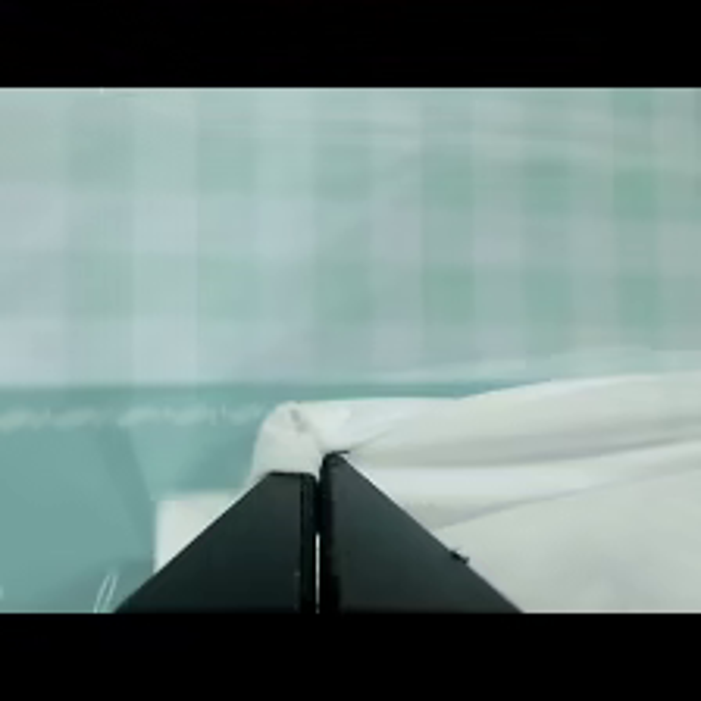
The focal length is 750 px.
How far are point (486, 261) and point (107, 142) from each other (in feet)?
0.860

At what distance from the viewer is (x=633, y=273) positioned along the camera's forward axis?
555 millimetres

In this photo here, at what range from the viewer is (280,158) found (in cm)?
49.1

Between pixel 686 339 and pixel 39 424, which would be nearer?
pixel 39 424

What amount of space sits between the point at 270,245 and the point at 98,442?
16.3 cm

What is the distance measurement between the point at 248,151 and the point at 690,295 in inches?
13.59

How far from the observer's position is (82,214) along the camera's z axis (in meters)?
0.456

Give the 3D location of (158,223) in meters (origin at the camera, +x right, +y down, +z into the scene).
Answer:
(-0.105, -0.087, 0.468)

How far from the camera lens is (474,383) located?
1.699 feet

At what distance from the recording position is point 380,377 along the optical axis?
0.499 metres

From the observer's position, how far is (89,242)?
456 mm

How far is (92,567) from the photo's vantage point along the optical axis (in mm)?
441

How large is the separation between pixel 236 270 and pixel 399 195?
12.4 centimetres

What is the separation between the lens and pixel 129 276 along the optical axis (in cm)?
46.1

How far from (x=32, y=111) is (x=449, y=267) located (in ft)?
0.927

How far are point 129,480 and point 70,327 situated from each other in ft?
0.323

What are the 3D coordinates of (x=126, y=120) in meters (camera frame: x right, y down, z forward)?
(-0.124, -0.151, 0.467)

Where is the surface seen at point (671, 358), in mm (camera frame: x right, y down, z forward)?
(257, -3, 560)

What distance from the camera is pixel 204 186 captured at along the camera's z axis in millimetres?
478
